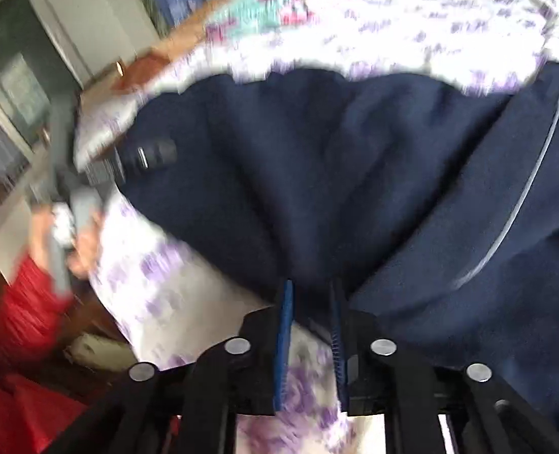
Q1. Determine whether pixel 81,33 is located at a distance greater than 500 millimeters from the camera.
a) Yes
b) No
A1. a

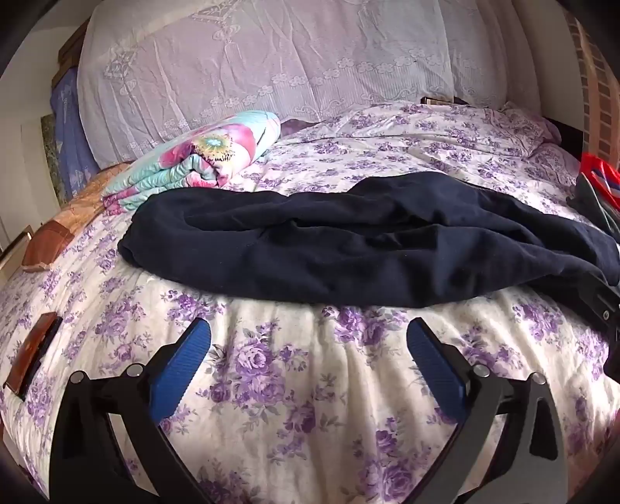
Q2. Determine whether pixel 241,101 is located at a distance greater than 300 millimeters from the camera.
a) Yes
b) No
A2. a

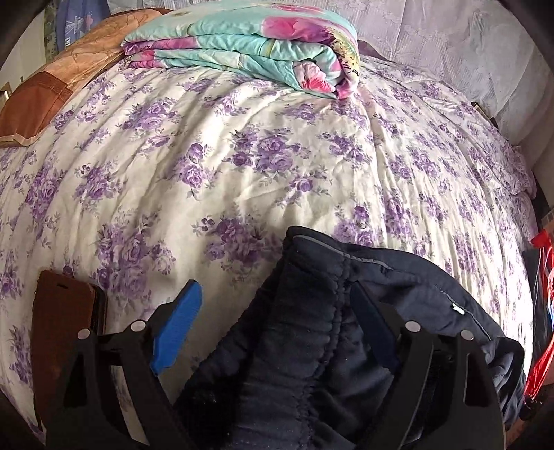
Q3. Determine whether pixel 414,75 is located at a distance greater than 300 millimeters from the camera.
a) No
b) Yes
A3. b

